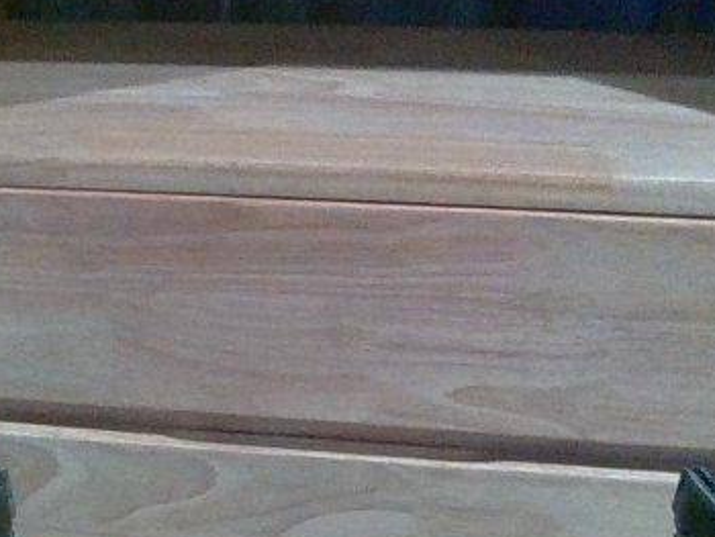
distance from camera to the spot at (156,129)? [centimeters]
Around 41.5 cm

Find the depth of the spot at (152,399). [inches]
Around 17.6 in

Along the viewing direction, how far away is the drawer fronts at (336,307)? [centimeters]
Around 40.9 cm

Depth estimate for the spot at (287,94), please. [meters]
Around 0.475 m

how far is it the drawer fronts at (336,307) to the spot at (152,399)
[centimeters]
Around 12.3 cm

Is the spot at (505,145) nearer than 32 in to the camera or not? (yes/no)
Yes

